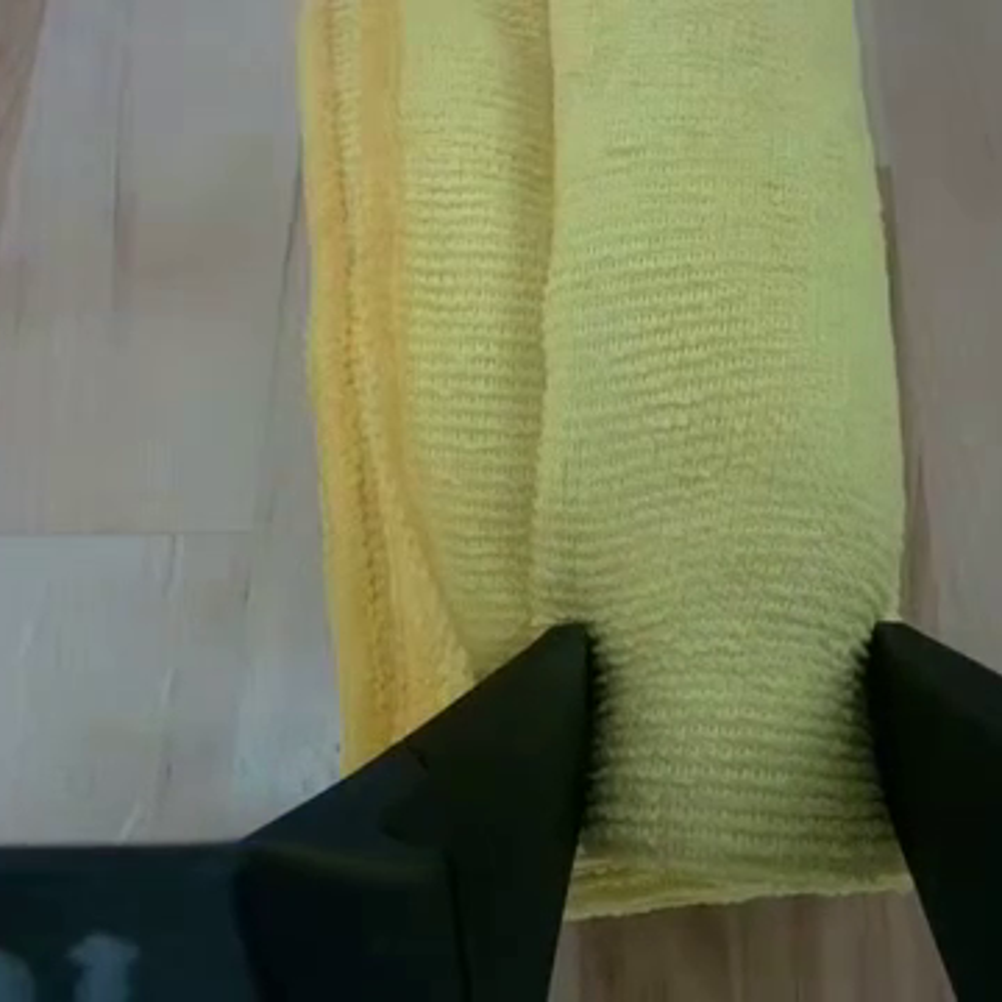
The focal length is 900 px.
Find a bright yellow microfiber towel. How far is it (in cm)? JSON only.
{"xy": [602, 363], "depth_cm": 10.7}
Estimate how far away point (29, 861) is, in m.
0.035
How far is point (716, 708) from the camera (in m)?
0.097
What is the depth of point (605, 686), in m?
0.100
